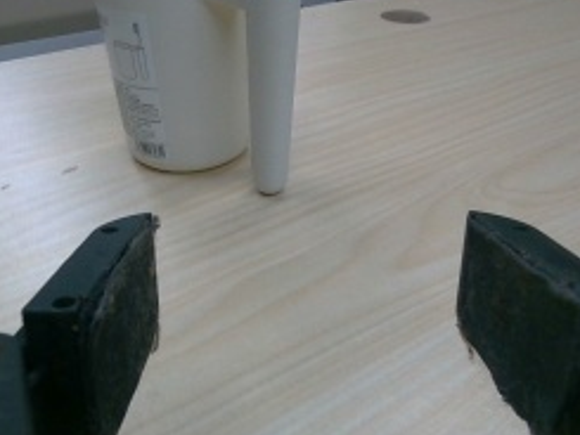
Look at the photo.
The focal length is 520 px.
the spot at (100, 308) distance from lens (centimeters): 7.0
the spot at (526, 391) distance from lens (centimeters): 8.0
the spot at (443, 131) distance from lens (centimeters): 31.2
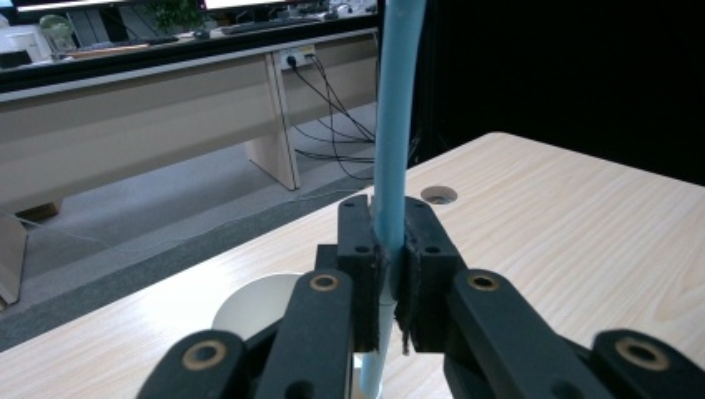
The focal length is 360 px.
the spot at (25, 334) distance from lens (centimeters): 120.8
the spot at (207, 286) distance from lens (centimeters): 37.8
the spot at (679, 346) distance from lens (centimeters): 27.6
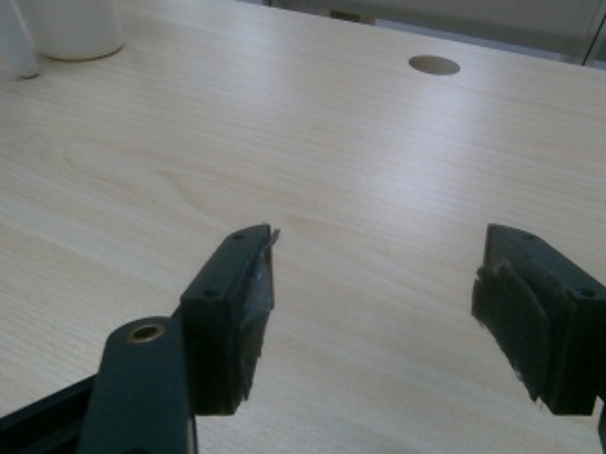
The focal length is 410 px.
the spot at (523, 218) distance from lens (centimeters): 21.9
the spot at (233, 91) distance from lens (centimeters): 33.1
the spot at (514, 305) distance from lens (centimeters): 8.1
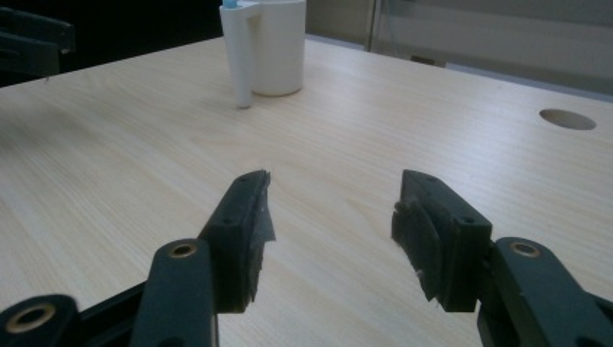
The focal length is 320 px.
the spot at (48, 74) distance from lens (centimeters): 22.8
the spot at (577, 321) distance from lens (centimeters): 4.8
the spot at (168, 297) distance from lens (centimeters): 5.4
